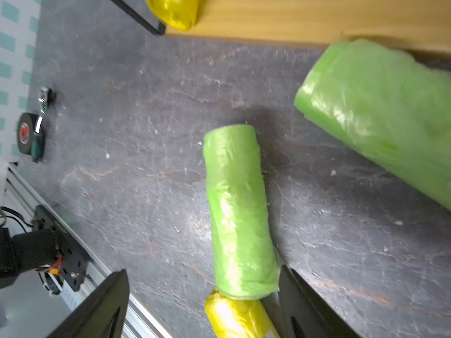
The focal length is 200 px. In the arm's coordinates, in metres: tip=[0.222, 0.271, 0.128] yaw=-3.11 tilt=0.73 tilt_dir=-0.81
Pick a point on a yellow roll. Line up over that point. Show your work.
Yellow roll: pixel (243, 327)
Going straight down, the gripper lands at: (250, 246)
Offset right in the picture: about -0.007 m
Offset up in the picture: about -0.064 m
Picture right, in the arm's axes = (cos(yaw), sin(yaw)) = (cos(-3.11), sin(-3.11)) = (-1.000, -0.032)
Picture up, in the arm's axes = (-sin(yaw), cos(yaw)) = (0.032, -1.000)
Move = offset right * picture right + offset up * picture up = -0.007 * (-1.000, -0.032) + (-0.064) * (0.032, -1.000) = (0.005, 0.064) m
Goal = tip + move = (0.222, 0.271) + (0.005, 0.064) = (0.227, 0.335) m
Length of the move = sqrt(0.005^2 + 0.064^2) = 0.064 m
Already lined up (within 0.02 m)? 0.064 >= 0.02, so no
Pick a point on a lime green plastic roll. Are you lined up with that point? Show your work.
Lime green plastic roll: pixel (408, 116)
Going straight down, the gripper lands at: (250, 246)
Offset right in the picture: about 0.094 m
Offset up in the picture: about 0.082 m
Picture right, in the arm's axes = (cos(yaw), sin(yaw)) = (cos(-3.11), sin(-3.11)) = (-1.000, -0.032)
Picture up, in the arm's axes = (-sin(yaw), cos(yaw)) = (0.032, -1.000)
Move = offset right * picture right + offset up * picture up = 0.094 * (-1.000, -0.032) + 0.082 * (0.032, -1.000) = (-0.091, -0.085) m
Goal = tip + move = (0.222, 0.271) + (-0.091, -0.085) = (0.131, 0.186) m
Length of the move = sqrt((-0.091)^2 + (-0.085)^2) = 0.125 m
Lined up (within 0.02 m)? 0.125 >= 0.02, so no
